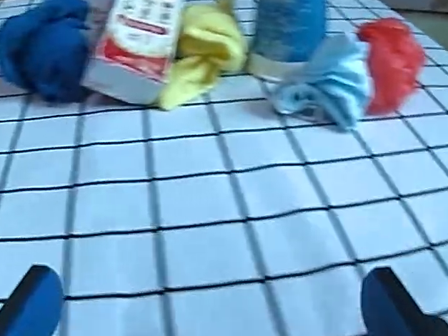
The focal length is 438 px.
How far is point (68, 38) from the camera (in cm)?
29.3
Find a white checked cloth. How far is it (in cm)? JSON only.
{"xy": [147, 239], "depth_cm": 21.2}
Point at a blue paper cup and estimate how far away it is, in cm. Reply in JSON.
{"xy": [289, 18], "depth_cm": 30.9}
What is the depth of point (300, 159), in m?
0.261
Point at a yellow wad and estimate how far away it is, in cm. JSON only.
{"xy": [206, 56], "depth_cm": 31.6}
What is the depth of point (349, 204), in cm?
23.0
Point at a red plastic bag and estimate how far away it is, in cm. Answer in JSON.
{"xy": [391, 66], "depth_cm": 28.0}
